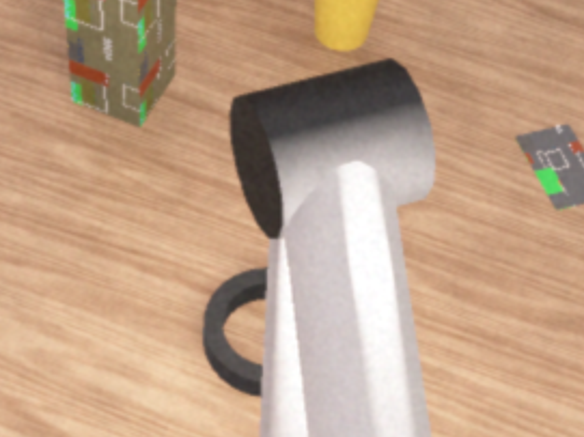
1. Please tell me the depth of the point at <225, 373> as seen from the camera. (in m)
1.029
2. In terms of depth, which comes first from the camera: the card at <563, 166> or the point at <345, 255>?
point at <345, 255>
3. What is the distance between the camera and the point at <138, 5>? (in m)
1.070
